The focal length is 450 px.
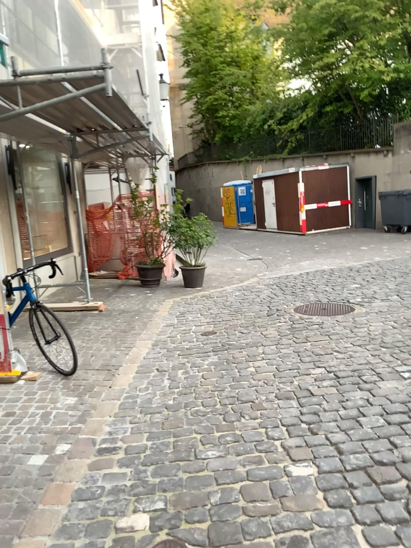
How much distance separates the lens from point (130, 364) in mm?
4094

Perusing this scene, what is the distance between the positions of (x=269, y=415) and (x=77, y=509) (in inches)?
52.0

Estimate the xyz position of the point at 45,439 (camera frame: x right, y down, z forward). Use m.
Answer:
(-1.01, 1.05, 2.85)

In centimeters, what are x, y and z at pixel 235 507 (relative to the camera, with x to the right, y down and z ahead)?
(14, 111, 214)

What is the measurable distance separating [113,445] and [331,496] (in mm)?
1304

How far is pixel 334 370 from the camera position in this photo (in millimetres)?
3629

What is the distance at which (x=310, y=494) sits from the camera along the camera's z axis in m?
2.19

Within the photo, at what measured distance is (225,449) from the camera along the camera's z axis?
104 inches

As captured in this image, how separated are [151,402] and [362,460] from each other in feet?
4.93

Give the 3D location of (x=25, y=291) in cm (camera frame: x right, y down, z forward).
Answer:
(-152, 16, 383)

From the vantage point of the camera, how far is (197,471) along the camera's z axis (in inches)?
96.5

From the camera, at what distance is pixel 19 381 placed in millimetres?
3723

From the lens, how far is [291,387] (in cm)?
338

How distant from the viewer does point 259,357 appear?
4055mm

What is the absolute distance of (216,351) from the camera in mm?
4309

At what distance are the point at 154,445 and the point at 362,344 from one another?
90.1 inches
